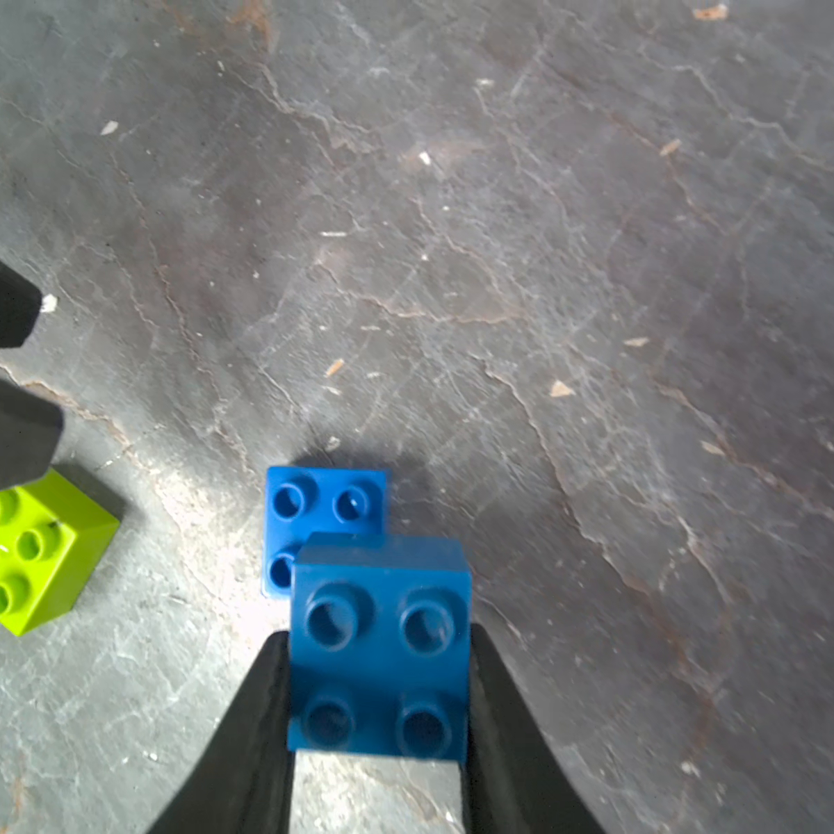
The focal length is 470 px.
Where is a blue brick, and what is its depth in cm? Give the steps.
Position in the image: (379, 609)
Endpoints: (290, 644), (469, 649)
Span in pixels = √((469 - 290)² + (649 - 644)²) = 179 px
Actual span ≈ 3.1 cm
Depth = focal length × actual span / span in pixels = 470 × 3.1 / 179 = 8.1 cm
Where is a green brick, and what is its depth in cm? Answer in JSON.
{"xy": [22, 554], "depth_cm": 12.7}
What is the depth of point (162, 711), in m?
0.142
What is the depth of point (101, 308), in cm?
15.4
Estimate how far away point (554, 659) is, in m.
0.129
